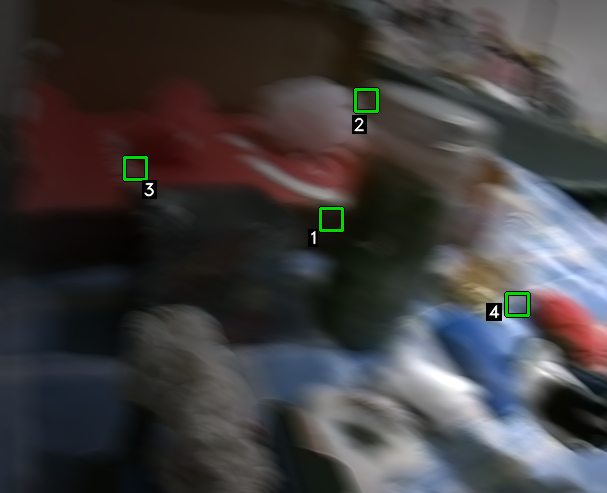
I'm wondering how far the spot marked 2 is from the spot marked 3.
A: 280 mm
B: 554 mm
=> A
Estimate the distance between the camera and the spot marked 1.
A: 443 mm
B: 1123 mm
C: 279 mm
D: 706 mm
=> C
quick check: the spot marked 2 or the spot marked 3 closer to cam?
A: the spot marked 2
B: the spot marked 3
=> B
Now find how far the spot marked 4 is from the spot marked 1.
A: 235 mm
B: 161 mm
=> B
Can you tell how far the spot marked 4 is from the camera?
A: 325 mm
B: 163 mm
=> A
